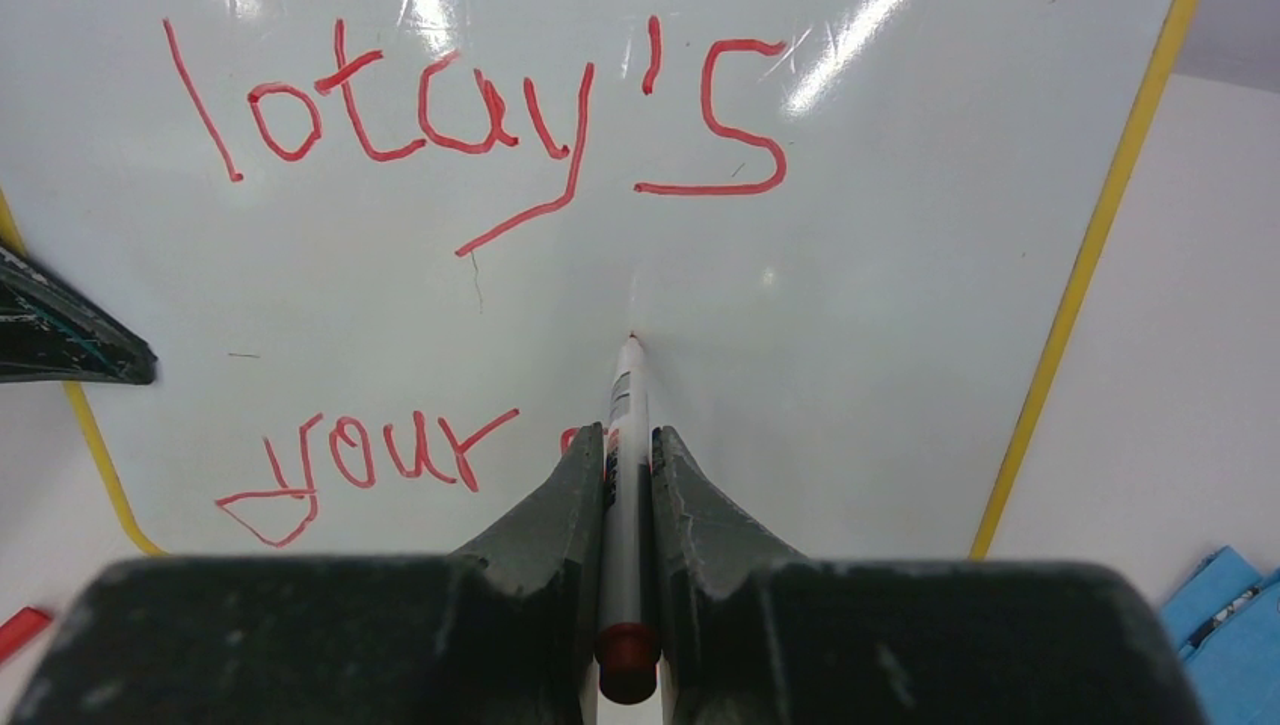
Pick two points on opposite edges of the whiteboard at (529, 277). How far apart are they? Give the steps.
Actual span ≈ 34.6 cm
Edge pixels: (65, 277), (1067, 277)
Span in the image = 1067 − 65 = 1002 px
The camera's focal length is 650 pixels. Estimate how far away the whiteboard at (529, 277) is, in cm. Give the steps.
Depth = focal length × actual span ÷ span in the image = 650 × 34.6 ÷ 1002 = 22.4 cm
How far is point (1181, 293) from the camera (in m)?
0.390
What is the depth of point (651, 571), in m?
0.098
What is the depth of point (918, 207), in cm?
20.7
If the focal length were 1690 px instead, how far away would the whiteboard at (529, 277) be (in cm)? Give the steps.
Depth = focal length × actual span ÷ span in the image = 1690 × 34.6 ÷ 1002 = 58.4 cm
